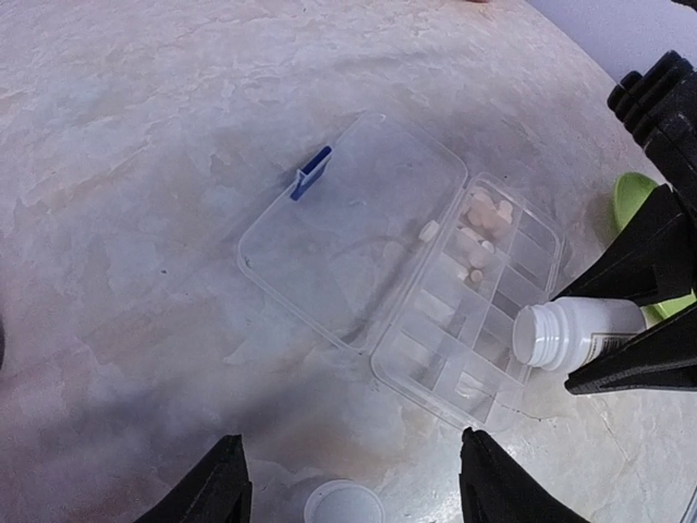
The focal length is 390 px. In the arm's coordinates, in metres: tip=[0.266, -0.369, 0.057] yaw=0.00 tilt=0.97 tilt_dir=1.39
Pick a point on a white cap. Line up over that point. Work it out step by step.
White cap: at (340, 501)
Where the gripper would land: (320, 452)
Offset right in the picture ≈ 0.007 m
Offset up in the picture ≈ -0.021 m
Picture right, in the arm's axes = (cos(yaw), sin(yaw)) = (cos(0.00), sin(0.00)) = (1.000, 0.000)
Picture up, in the arm's axes = (-sin(yaw), cos(yaw)) = (0.000, 1.000)
Move = offset right · picture right + offset up · picture up = 0.007 · (1.000, 0.000) + (-0.021) · (0.000, 1.000) = (0.007, -0.021) m
Target = tip + move = (0.266, -0.369) + (0.007, -0.021) = (0.273, -0.390) m
Length of the move = √(0.007² + (-0.021)²) = 0.022 m
Lined up before the move (within 0.02 m)? 0.022 ≥ 0.02, so no
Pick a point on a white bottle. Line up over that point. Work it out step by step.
White bottle: at (564, 332)
Where the gripper would land: (320, 452)
Offset right in the picture ≈ 0.085 m
Offset up in the picture ≈ 0.037 m
Picture right, in the arm's axes = (cos(yaw), sin(yaw)) = (cos(0.00), sin(0.00)) = (1.000, 0.000)
Picture up, in the arm's axes = (-sin(yaw), cos(yaw)) = (0.000, 1.000)
Move = offset right · picture right + offset up · picture up = 0.085 · (1.000, 0.000) + 0.037 · (0.000, 1.000) = (0.085, 0.037) m
Target = tip + move = (0.266, -0.369) + (0.085, 0.037) = (0.351, -0.332) m
Length of the move = √(0.085² + 0.037²) = 0.093 m
Lined up before the move (within 0.02 m)? 0.093 ≥ 0.02, so no
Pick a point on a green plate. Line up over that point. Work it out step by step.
Green plate: at (633, 187)
Where the gripper would land: (320, 452)
Offset right in the picture ≈ 0.257 m
Offset up in the picture ≈ 0.175 m
Picture right, in the arm's axes = (cos(yaw), sin(yaw)) = (cos(0.00), sin(0.00)) = (1.000, 0.000)
Picture up, in the arm's axes = (-sin(yaw), cos(yaw)) = (0.000, 1.000)
Move = offset right · picture right + offset up · picture up = 0.257 · (1.000, 0.000) + 0.175 · (0.000, 1.000) = (0.257, 0.175) m
Target = tip + move = (0.266, -0.369) + (0.257, 0.175) = (0.523, -0.194) m
Length of the move = √(0.257² + 0.175²) = 0.311 m
Lined up before the move (within 0.02 m)? 0.311 ≥ 0.02, so no
